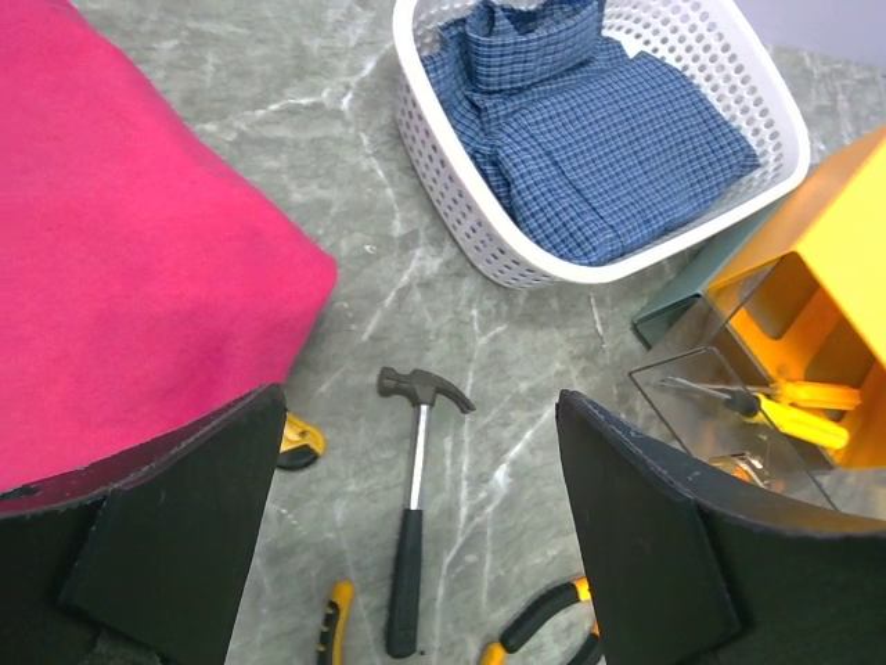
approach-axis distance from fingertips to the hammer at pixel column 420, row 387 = 4 inches.
